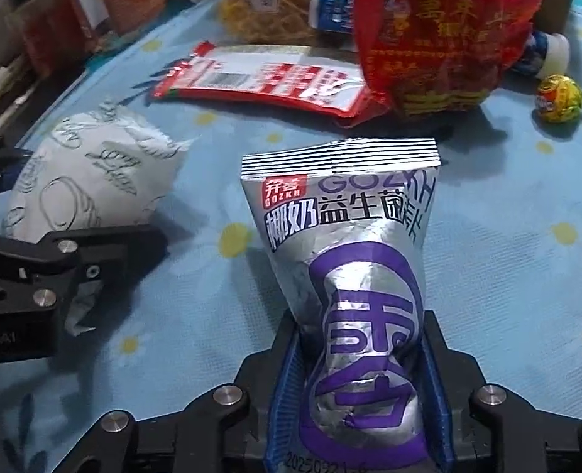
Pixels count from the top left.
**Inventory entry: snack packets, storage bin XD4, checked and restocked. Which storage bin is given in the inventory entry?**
The storage bin given is XD4.

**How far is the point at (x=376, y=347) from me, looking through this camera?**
3.2 inches.

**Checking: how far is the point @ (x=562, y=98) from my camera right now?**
5.7 inches.

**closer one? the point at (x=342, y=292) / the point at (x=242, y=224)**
The point at (x=342, y=292).

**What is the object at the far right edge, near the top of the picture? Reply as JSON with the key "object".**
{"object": "small round item in a shiny, colourful yellow wrapper"}

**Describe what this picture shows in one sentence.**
A black gripper is around a silver and purple snack packet on a light blue cloth with yellow dots, with other packaged items lying around it.

